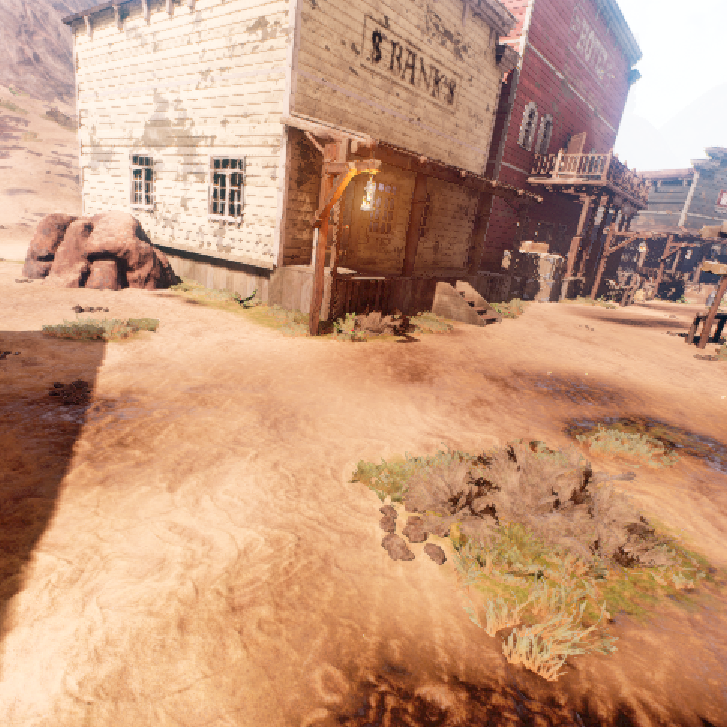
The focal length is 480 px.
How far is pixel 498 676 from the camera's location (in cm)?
240

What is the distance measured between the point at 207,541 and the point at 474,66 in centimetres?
1724

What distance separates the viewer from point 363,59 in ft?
39.2

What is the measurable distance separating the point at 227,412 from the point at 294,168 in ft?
25.0

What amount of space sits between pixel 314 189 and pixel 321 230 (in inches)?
134

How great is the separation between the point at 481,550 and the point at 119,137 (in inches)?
639

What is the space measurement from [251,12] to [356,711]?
42.2 feet

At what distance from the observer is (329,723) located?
2050 mm

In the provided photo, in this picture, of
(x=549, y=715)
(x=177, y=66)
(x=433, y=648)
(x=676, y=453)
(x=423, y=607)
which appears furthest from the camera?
(x=177, y=66)

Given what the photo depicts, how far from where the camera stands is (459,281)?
14.2 metres

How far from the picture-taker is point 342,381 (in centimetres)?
692

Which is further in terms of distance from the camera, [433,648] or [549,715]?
[433,648]

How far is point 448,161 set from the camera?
53.5 ft

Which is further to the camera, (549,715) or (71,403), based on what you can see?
(71,403)

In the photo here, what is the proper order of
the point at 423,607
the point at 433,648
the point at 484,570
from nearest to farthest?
1. the point at 433,648
2. the point at 423,607
3. the point at 484,570

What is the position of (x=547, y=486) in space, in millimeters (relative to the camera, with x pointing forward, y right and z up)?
(3922, 1473, -1002)

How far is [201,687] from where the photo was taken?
208 cm

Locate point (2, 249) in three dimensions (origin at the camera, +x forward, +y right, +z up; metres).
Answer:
(15.47, -12.09, 3.78)

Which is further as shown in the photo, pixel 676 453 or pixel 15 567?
pixel 676 453

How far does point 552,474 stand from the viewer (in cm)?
414

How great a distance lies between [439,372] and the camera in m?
8.08

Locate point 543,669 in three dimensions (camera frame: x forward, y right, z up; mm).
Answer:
(2500, 939, -1611)

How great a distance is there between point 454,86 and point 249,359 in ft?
40.9
